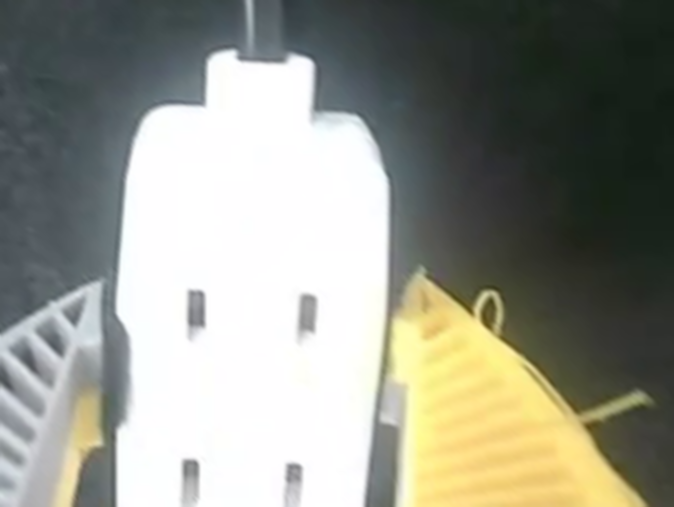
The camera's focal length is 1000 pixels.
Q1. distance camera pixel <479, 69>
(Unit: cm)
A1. 12.4

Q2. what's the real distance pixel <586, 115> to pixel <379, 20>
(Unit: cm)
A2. 2.8

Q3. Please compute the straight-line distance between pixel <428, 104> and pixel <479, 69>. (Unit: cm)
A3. 0.7

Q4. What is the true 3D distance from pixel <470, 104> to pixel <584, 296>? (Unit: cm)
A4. 3.1

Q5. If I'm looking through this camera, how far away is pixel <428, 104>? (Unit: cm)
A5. 12.6

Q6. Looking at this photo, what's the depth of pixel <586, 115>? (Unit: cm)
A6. 12.6

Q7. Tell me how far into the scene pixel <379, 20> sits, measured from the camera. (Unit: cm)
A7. 12.0

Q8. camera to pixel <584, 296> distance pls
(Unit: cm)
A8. 13.8

